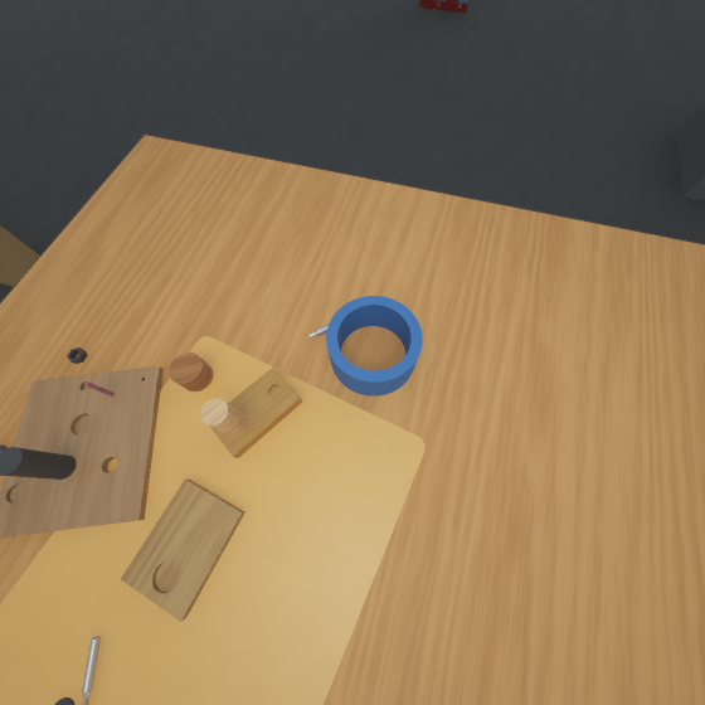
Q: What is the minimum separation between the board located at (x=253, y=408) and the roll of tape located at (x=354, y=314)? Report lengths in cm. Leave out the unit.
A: 4.6
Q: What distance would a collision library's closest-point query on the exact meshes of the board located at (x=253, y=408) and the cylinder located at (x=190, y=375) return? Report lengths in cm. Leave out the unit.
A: 4.0
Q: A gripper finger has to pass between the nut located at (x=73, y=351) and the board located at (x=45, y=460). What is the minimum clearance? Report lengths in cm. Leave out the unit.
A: 2.0
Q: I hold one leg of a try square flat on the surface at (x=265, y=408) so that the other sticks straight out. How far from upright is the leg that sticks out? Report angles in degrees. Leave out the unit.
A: 0
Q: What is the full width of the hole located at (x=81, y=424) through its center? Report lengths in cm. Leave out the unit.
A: 2.3
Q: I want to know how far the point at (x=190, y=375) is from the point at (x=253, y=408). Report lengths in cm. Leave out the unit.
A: 7.5
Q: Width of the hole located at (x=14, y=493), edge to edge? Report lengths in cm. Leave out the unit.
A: 1.7
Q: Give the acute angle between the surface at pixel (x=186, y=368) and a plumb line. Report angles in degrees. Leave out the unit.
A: 90
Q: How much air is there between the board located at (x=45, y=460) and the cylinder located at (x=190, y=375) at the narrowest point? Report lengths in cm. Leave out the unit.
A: 2.3
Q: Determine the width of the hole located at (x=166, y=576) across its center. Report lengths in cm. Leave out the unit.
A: 2.4
